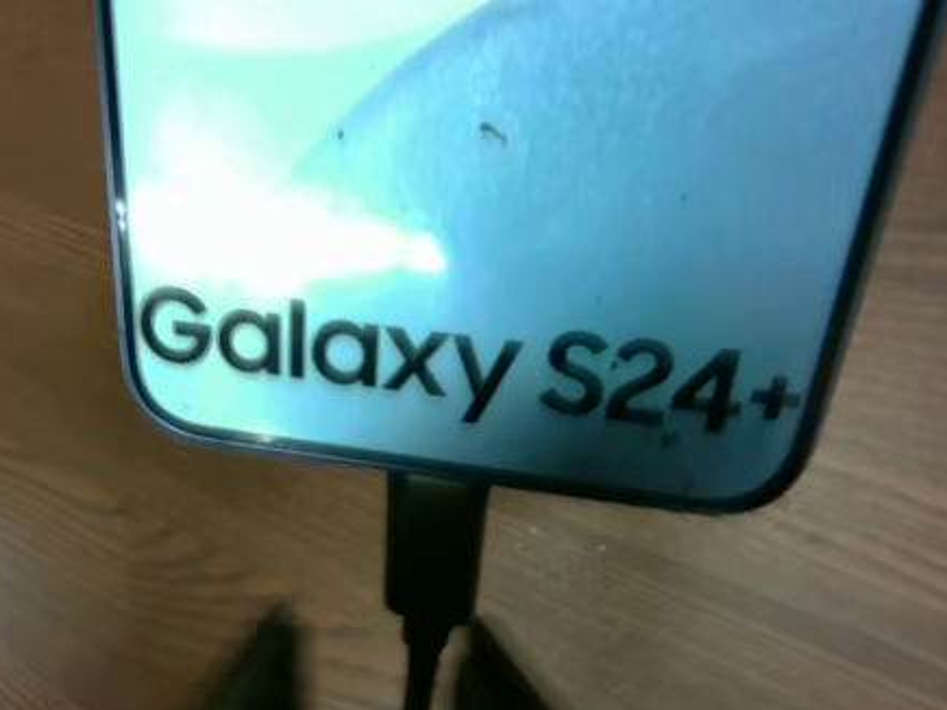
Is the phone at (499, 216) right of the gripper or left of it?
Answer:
right
